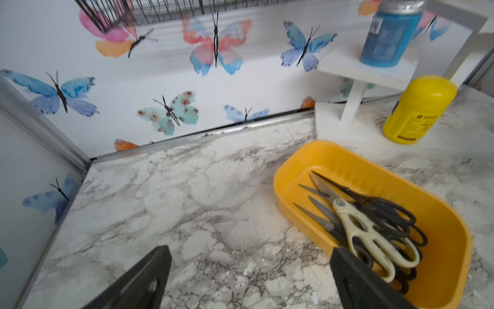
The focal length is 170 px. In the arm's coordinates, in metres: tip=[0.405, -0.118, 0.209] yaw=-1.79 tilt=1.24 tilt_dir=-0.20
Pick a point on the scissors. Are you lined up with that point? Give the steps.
Scissors: pixel (383, 251)
Spot straight below the gripper: (258, 303)
Error right in the image ~ 0.175 m
Error up in the image ~ 0.048 m
Image right, in the arm's axes = (cos(yaw), sin(yaw)) = (cos(-1.79), sin(-1.79)) = (-0.217, -0.976)
Image up, in the arm's axes = (-sin(yaw), cos(yaw)) = (0.976, -0.217)
Move = error right * image right + error up * image up = 0.175 * (-0.217, -0.976) + 0.048 * (0.976, -0.217) = (0.009, -0.181) m
Goal = tip + move = (0.405, -0.118) + (0.009, -0.181) = (0.414, -0.299) m
Length of the move = sqrt(0.009**2 + (-0.181)**2) = 0.181 m
Lined up (within 0.02 m)? 0.181 >= 0.02, so no
